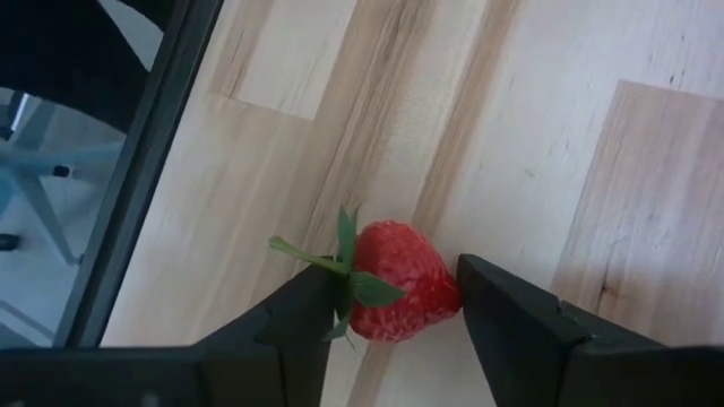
Relative to where the gripper currently aims, the black frame rail seen at (143, 170) lies 93 mm to the left and 20 mm up.
For the fingertips to be even with the black frame rail seen at (143, 170), the arm must advance 36 mm.
Measured from the fingertips, the red strawberry seen at (398, 282) is 12 mm away.
